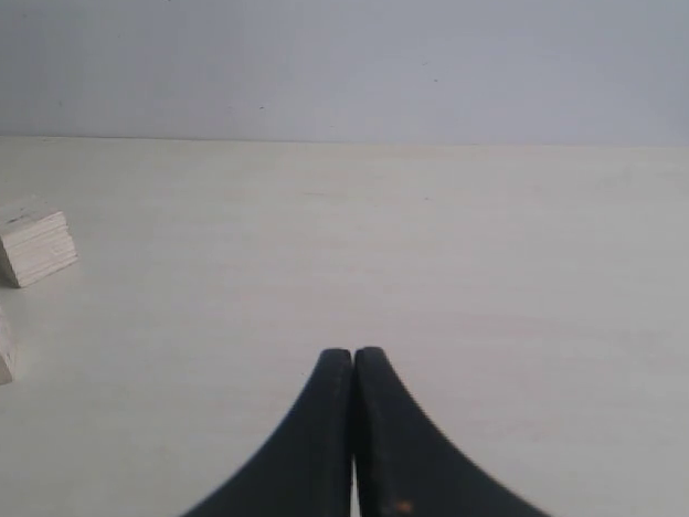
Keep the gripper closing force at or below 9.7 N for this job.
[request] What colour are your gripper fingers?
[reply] My gripper fingers are black.
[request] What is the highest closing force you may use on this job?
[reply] The highest closing force I may use is 9.7 N.
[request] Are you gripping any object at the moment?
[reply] No, nothing visible.
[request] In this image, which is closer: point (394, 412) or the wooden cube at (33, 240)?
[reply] It's point (394, 412).
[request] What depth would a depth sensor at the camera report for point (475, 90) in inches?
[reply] Maybe 24.7 inches.
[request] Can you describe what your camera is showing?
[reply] My gripper fingers are at the bottom of the view over a mostly empty, pale flat surface, with two light wooden-looking blocks partly in view at the left edge and a plain wall behind.
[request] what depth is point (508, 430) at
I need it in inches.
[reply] Depth: 12.9 inches.
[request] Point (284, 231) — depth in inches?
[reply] 19.9 inches.
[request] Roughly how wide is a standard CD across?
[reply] About 12 centimetres.
